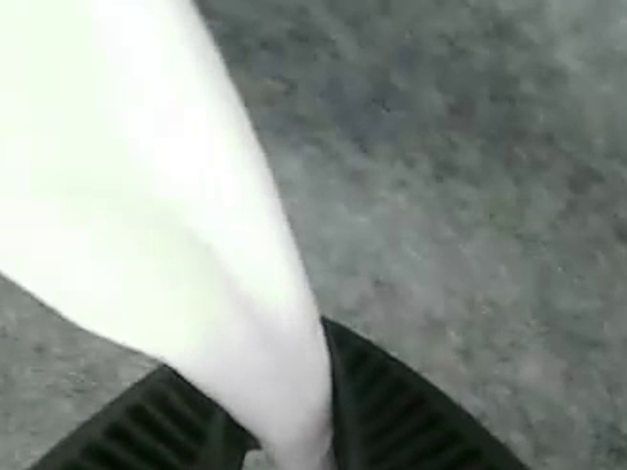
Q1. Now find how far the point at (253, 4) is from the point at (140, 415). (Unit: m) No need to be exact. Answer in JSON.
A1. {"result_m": 0.11}

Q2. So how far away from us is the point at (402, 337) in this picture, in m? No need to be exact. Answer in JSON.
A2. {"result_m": 0.22}

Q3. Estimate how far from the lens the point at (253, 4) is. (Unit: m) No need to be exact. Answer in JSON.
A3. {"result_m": 0.19}

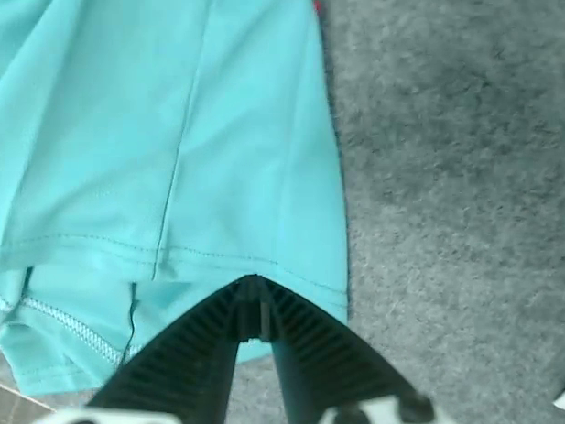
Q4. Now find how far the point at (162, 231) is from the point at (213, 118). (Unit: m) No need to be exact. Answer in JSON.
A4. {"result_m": 0.05}

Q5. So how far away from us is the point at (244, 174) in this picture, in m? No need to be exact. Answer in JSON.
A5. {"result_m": 0.18}

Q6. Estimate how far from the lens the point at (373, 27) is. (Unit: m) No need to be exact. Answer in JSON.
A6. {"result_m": 0.17}

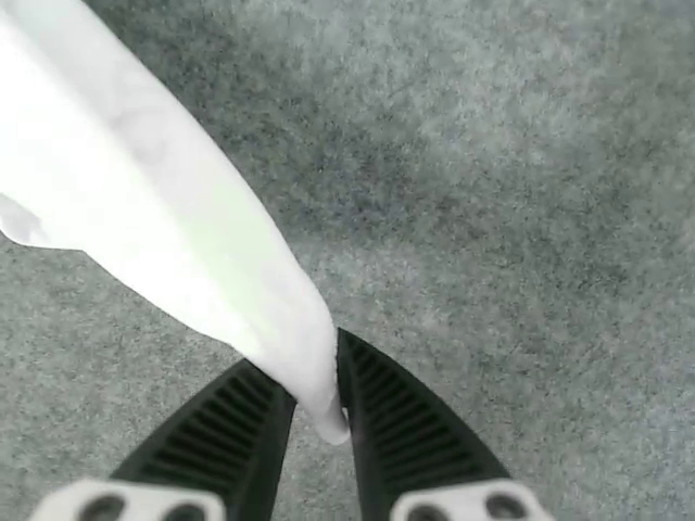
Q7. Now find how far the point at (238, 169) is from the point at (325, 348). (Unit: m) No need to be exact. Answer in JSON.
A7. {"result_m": 0.10}

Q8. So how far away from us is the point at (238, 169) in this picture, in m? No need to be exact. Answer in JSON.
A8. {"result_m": 0.19}

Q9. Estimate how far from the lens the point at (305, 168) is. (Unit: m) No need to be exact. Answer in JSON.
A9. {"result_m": 0.19}

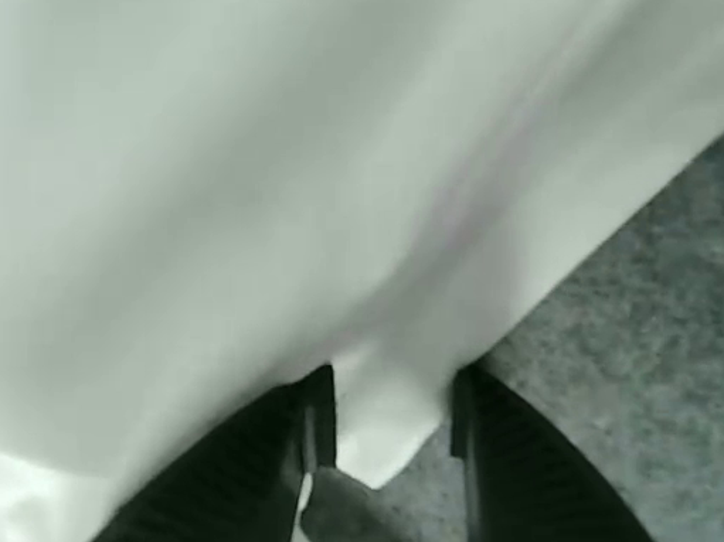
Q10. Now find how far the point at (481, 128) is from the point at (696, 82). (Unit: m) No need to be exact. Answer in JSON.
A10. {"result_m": 0.04}

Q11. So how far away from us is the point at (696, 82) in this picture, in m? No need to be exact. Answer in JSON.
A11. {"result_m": 0.11}

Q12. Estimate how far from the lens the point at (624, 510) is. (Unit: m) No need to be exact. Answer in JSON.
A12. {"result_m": 0.10}

